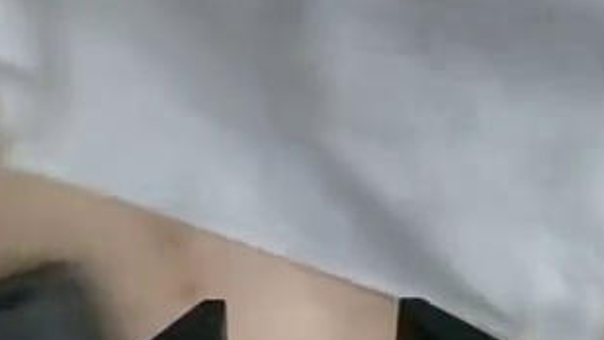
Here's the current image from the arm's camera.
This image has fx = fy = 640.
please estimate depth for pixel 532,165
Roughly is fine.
Pixel 532,165 is at a depth of 27cm.
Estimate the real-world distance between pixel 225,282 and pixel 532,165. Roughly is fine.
Straight-line distance, pixel 225,282 to pixel 532,165: 14cm.
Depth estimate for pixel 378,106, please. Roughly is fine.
The distance from the camera to pixel 378,106 is 27cm.
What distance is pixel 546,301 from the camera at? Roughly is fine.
The photo places pixel 546,301 at a depth of 27cm.
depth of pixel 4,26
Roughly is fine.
Pixel 4,26 sits 26cm from the camera.
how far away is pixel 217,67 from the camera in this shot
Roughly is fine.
The camera depth at pixel 217,67 is 26cm.
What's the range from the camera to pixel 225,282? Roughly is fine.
The distance from the camera to pixel 225,282 is 28cm.
